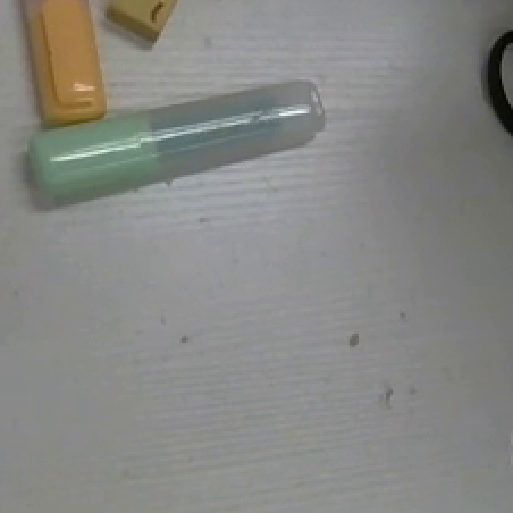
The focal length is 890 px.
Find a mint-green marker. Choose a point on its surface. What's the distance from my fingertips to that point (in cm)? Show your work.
Where the fingertips would meet: at (250, 432), depth ≈ 14.9 cm
Mint-green marker: at (85, 162), depth ≈ 32.3 cm
Ahead = object depth - fingertip depth = 32.3 - 14.9 = 17.4 cm
Right of the fingertips ≈ -6.7 cm
Down from the fingertips ≈ -7.9 cm
Straight-line distance = √(ahead² + right² + down²) = √(17.4² + (-6.7)² + (-7.9)²) = 20.2 cm
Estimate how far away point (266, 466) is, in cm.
35.0
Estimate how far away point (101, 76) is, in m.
0.335
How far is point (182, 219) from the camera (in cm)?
35.0
